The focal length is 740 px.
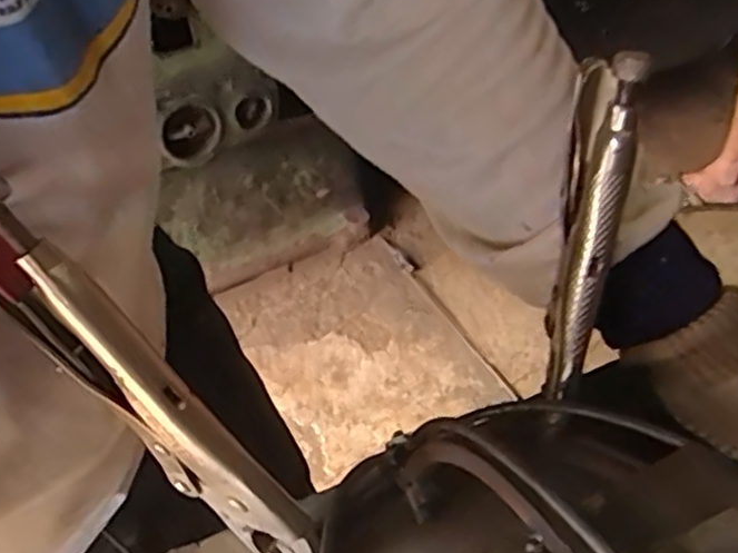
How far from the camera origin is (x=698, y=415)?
30.6 cm

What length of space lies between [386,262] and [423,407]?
0.38m

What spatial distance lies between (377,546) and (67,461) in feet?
0.46

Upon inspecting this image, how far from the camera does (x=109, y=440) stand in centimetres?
31.0

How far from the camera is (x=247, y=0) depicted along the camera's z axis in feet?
0.98

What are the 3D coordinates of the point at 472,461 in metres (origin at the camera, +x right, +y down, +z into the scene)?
(0.038, 0.067, 0.265)

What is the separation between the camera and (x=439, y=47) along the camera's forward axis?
0.992 feet

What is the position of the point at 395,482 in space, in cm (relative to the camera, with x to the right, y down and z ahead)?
(1.3, 9.6, 34.1)

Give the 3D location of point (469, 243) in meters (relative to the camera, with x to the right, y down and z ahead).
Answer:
(0.050, -0.017, 0.368)

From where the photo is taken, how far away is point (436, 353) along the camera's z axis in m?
1.43

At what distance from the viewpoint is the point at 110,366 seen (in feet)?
0.80

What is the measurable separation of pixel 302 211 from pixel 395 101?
130.8 centimetres

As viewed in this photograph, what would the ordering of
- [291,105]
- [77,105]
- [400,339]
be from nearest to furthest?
[77,105]
[291,105]
[400,339]

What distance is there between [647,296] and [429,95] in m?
0.14

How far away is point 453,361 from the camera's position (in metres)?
1.42

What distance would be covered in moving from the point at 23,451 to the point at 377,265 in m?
1.34

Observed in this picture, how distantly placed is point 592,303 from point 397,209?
1413mm

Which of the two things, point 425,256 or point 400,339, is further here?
point 425,256

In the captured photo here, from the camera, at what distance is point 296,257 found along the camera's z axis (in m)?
1.64

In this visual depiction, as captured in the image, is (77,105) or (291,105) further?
(291,105)

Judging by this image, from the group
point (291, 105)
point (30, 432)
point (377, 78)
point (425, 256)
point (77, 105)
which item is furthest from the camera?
point (425, 256)

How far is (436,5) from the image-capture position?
0.978 feet
